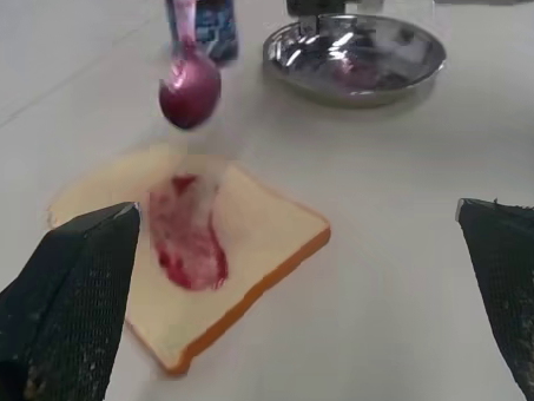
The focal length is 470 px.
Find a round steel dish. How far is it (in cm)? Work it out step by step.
Location: (356, 56)
Opposite edges: (263, 60), (445, 60)
Size in pixels = 445 - 263 = 182 px
Actual size ≈ 13.6 cm
Distance from the camera = focal length * actual size / size in pixels = 470 * 13.6 / 182 = 35.1 cm
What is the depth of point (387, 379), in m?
0.187
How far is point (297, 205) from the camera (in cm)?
24.9
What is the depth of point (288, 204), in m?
0.249
